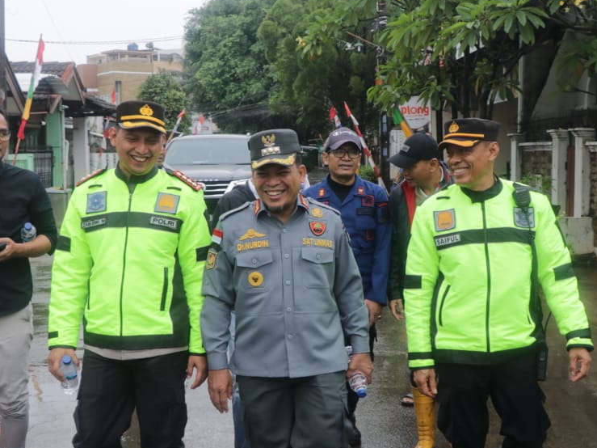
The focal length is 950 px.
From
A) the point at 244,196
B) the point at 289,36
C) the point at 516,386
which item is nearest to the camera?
the point at 516,386

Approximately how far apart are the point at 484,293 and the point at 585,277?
9.56 m

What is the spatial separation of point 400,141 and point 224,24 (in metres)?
30.9

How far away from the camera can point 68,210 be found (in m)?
4.17

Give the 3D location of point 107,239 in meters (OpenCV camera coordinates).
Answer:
(-0.79, 0.07, 3.95)

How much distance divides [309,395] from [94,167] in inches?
1280

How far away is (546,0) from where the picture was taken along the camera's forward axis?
14.0 metres

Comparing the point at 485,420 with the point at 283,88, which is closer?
the point at 485,420

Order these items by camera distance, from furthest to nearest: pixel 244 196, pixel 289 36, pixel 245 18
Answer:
pixel 245 18, pixel 289 36, pixel 244 196

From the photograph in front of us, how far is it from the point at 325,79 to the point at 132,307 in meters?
29.2

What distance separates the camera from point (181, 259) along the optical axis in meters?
4.07

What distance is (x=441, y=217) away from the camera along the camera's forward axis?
3.93 metres

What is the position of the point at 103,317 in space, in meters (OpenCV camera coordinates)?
(-0.80, 0.38, 3.91)

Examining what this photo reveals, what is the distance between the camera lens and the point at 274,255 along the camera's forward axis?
12.9ft

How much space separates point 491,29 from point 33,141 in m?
19.1

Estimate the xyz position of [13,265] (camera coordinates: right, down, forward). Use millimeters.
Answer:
(-1416, 207, 4755)

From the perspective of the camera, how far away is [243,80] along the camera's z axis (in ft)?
156

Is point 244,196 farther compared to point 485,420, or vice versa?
point 244,196

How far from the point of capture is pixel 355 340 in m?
4.06

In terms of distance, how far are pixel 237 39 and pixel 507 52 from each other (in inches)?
1268

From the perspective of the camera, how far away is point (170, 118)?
52.0 meters

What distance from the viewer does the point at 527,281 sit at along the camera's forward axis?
3863 millimetres
